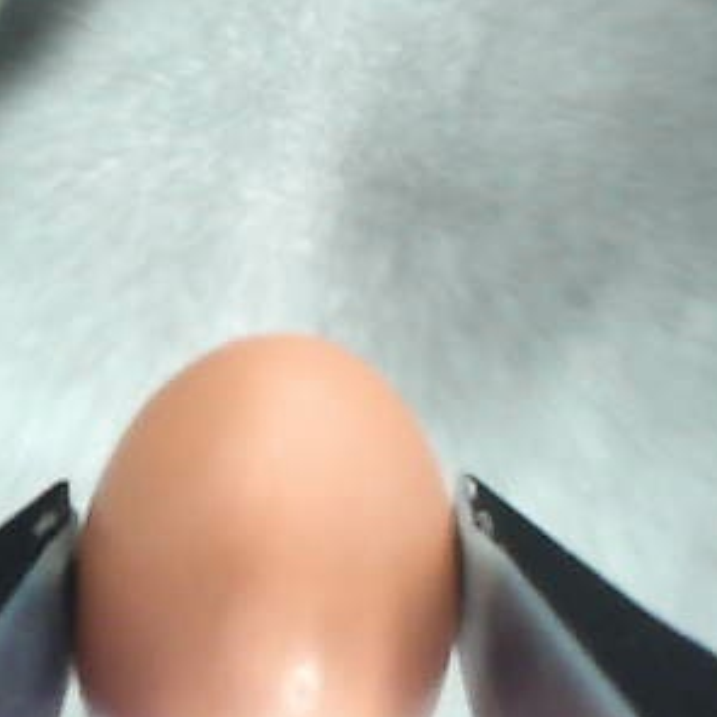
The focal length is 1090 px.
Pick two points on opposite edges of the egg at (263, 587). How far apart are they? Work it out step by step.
Physical span ≈ 4.1 cm
Opposite edges: (76, 587), (459, 587)
Apparent span = 459 - 76 = 383 px
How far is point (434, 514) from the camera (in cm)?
11.8
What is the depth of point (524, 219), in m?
0.199
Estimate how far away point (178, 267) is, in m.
0.206
